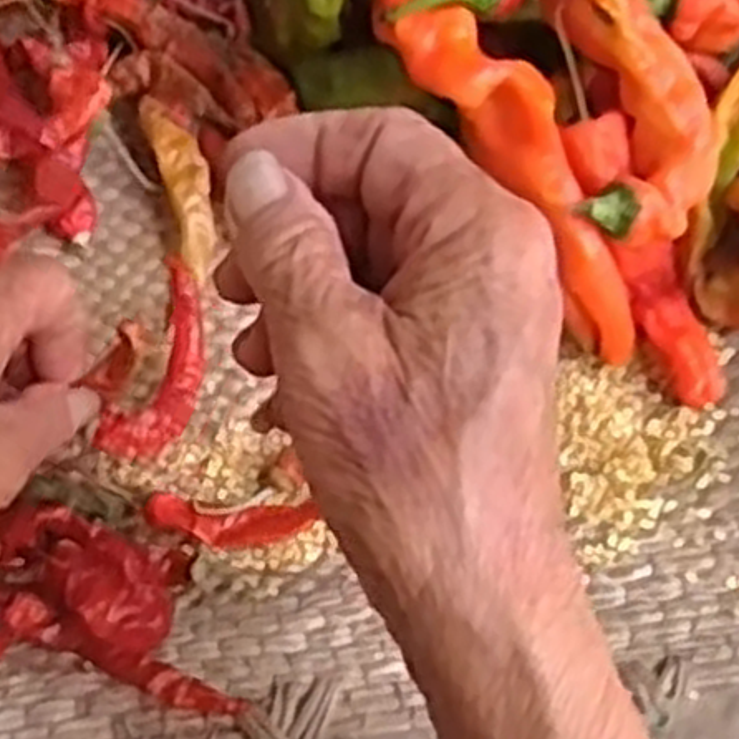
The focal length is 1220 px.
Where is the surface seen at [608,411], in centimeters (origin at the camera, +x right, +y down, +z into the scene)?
(8.3, 1.6, 44.1)

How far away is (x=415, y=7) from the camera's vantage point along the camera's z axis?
0.433 m

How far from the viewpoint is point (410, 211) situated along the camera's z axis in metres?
0.267

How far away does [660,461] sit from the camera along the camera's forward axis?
431 millimetres

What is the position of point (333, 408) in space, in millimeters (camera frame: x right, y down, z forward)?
(-7, 8, 243)

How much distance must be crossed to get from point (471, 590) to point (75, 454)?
226 mm

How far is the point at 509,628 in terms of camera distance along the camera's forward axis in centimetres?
23.0

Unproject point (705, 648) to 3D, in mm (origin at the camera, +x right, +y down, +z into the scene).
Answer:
(104, 87, 384)

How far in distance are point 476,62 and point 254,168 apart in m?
0.173

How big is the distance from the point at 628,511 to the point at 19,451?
0.668ft

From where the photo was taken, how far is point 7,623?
0.359m

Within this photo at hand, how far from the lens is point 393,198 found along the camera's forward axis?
0.272 m

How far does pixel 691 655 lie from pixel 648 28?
0.669ft

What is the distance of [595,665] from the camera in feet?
0.772

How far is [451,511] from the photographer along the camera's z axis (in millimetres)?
234

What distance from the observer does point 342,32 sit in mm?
466

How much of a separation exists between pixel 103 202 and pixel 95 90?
1.79 inches
